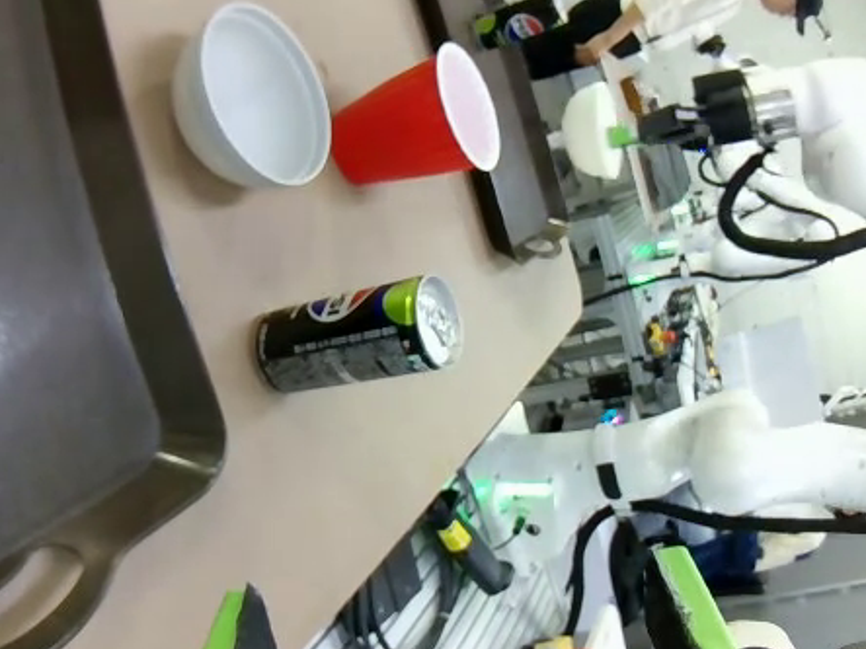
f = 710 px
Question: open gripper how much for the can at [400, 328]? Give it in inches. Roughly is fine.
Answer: Around 2 inches.

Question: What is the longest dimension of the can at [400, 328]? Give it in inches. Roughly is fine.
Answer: Around 5 inches.

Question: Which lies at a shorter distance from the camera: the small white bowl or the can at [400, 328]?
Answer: The can.

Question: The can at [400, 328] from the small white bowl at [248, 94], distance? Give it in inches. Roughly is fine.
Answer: Around 8 inches.

